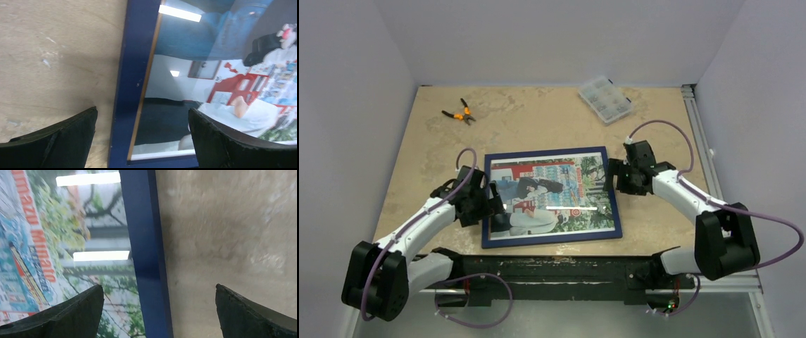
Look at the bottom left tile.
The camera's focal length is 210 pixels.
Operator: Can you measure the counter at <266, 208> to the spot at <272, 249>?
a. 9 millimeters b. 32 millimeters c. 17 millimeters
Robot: b
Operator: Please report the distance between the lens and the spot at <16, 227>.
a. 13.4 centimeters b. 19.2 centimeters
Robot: b
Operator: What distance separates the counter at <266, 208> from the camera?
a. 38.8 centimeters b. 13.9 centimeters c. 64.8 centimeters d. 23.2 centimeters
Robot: b
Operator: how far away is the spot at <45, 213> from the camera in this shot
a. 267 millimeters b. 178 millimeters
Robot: b
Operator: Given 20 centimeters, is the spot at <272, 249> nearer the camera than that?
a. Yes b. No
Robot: a
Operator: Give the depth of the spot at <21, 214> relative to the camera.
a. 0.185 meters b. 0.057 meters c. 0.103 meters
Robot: a
